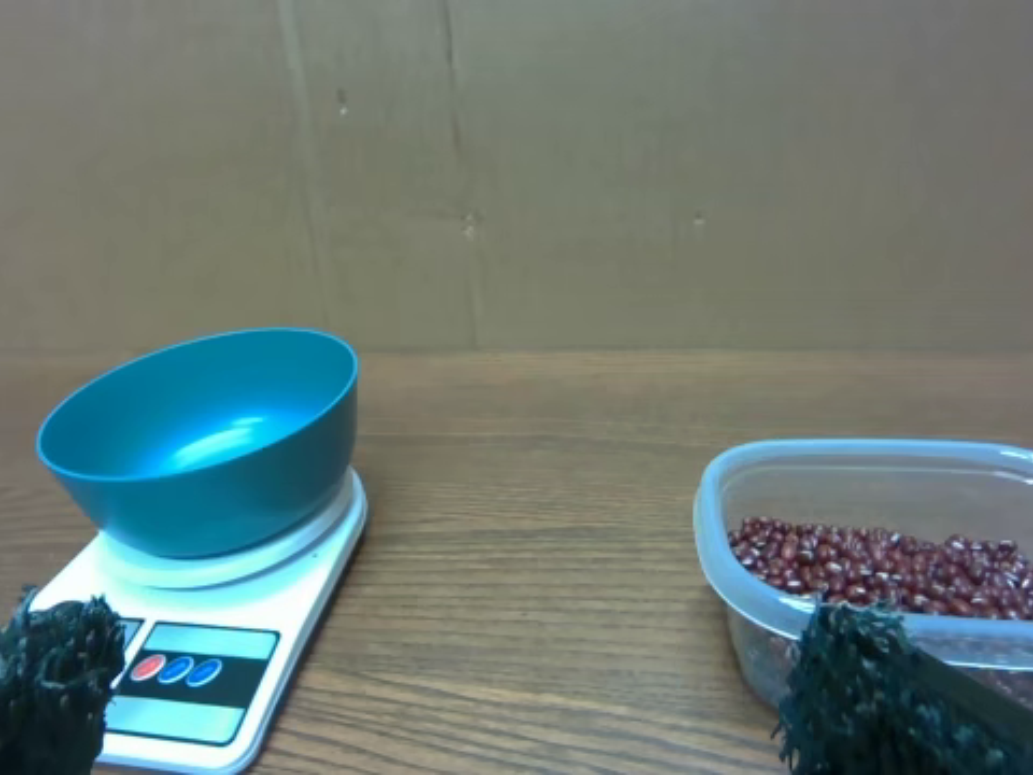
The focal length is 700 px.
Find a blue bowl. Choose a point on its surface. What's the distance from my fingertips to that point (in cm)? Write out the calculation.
Where the fingertips would meet: pixel (462, 641), depth ≈ 9.5 cm
Blue bowl: pixel (199, 444), depth ≈ 43.9 cm
Ahead = object depth - fingertip depth = 43.9 - 9.5 = 34.4 cm
Right of the fingertips ≈ -16.7 cm
Down from the fingertips ≈ 0.3 cm
Straight-line distance = √(ahead² + right² + down²) = √(34.4² + (-16.7)² + 0.3²) = 38.2 cm
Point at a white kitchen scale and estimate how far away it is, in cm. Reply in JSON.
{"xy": [218, 612], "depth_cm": 33.7}
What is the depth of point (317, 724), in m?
0.301
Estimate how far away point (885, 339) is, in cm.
56.3
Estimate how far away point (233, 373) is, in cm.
44.3
